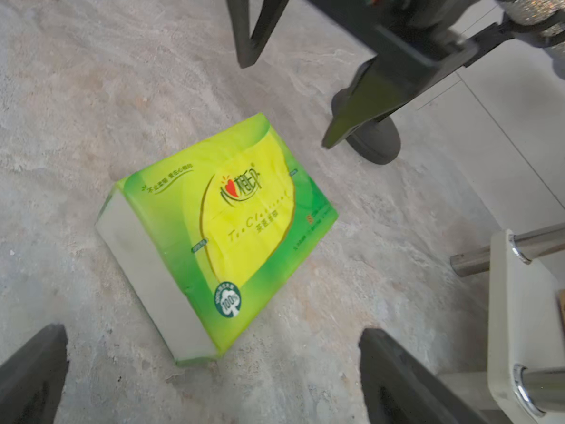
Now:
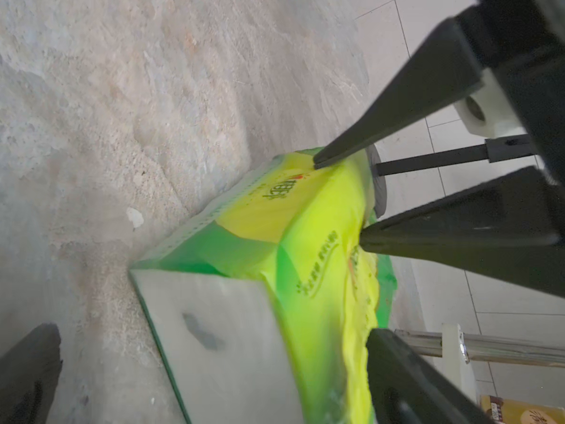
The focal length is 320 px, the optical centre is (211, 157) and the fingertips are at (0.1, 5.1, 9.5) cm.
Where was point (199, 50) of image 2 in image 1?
[150, 103]
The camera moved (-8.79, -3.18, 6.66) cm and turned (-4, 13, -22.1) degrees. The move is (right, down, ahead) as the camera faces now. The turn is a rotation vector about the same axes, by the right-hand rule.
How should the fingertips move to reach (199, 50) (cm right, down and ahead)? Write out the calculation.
Same point in image 1: (150, 103)
Lens distortion: small
With the camera's turn undone = (150, 103) rotated by (4, -13, 22.1) degrees = (102, 41)
Parallax in x = 102 - 199 = -97 px
Pixels from centre = 102 - 211 = -109 px
Depth = (focal length * move right - pixels from centre * move ahead) / parallax = (320 * (-8.79) - (-109) * 6.66) / (-97) = (-2812.8 - (-725.94)) / (-97) = -2086.86 / (-97) = 21.5 cm
Right of the camera ~ -0.8 cm
Down from the camera ~ -6.7 cm
From the fingertips = (right, down, depth) - fingertips = (-0.8, -6.7, 21.5) - (0.1, 5.1, 9.5) = (-0.9, -11.8, 12.0) cm
Between the fingers? no
